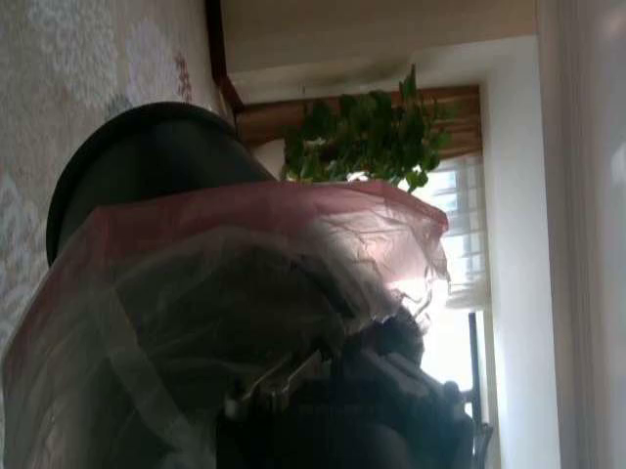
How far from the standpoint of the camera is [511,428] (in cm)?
293.3

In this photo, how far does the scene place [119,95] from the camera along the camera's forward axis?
96.5 cm

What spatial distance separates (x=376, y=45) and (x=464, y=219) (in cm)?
178.7

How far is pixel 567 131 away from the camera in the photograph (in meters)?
2.240

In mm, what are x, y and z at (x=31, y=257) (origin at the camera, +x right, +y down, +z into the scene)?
(-553, 25, 613)

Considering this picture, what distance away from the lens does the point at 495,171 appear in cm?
295.1

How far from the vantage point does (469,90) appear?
120.69 inches

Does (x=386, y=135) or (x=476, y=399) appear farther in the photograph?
(x=476, y=399)

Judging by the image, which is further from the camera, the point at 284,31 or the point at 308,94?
the point at 308,94

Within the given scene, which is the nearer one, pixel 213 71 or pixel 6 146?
pixel 6 146

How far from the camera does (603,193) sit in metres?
2.064

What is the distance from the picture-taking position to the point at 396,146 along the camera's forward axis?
2367 millimetres

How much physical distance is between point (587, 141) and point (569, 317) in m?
0.941

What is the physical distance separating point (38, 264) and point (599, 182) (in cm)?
285.7

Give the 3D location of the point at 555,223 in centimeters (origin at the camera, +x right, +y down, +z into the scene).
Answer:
(172.8, -9.1, 228.4)

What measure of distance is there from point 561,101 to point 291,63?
1.921 meters

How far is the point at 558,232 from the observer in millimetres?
2285

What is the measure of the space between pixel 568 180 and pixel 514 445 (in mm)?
1863

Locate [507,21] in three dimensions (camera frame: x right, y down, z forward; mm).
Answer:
(1329, -1143, 2197)

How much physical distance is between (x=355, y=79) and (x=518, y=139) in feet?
4.534

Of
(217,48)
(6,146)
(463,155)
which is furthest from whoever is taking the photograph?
(463,155)

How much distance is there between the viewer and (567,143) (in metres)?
2.246

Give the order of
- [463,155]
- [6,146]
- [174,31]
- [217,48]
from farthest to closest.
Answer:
1. [463,155]
2. [217,48]
3. [174,31]
4. [6,146]
